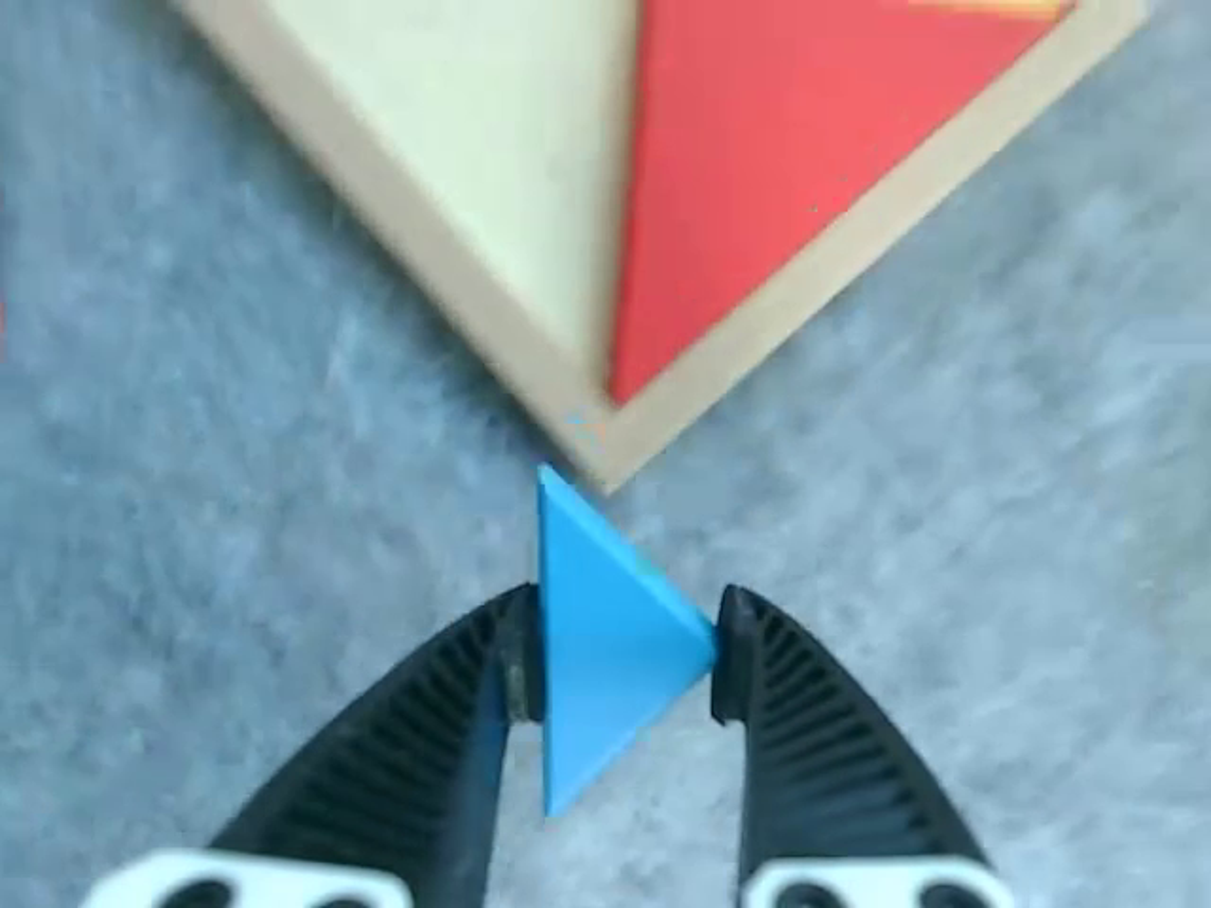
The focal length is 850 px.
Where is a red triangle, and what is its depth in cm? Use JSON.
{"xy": [795, 152], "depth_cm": 13.8}
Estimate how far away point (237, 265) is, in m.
0.139
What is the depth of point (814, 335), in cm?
15.3
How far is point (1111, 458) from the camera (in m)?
0.164
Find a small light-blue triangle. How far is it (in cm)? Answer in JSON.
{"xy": [600, 666], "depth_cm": 12.0}
